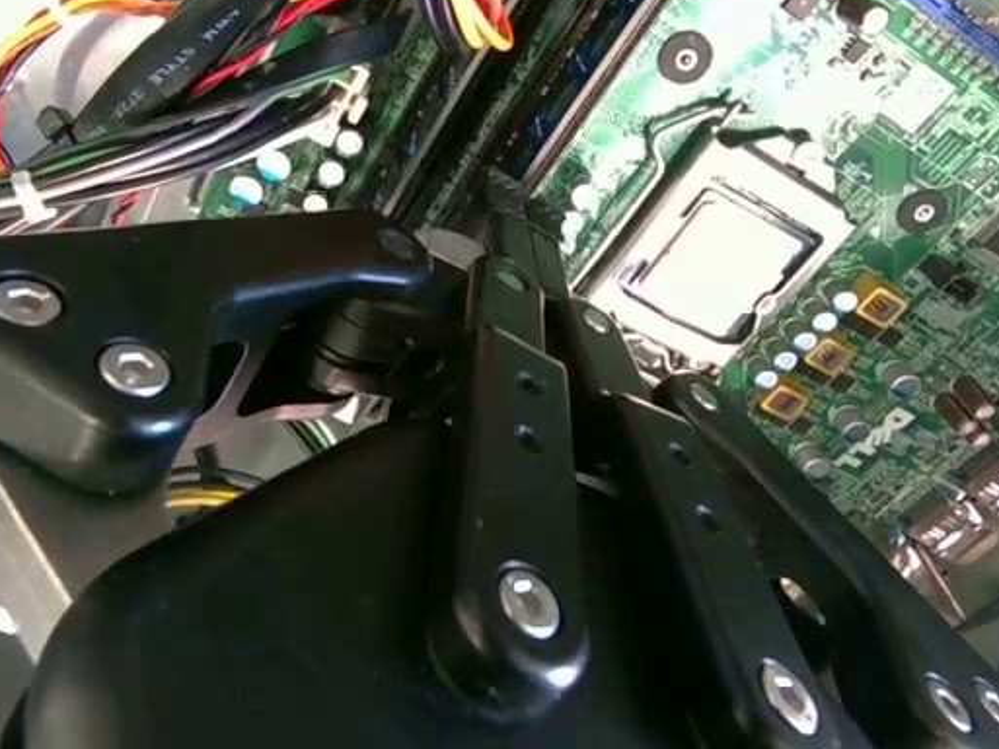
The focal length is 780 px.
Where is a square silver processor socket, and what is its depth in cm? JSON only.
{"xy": [731, 234], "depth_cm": 18.7}
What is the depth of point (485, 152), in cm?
17.6
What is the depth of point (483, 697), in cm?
5.9
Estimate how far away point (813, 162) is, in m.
0.180
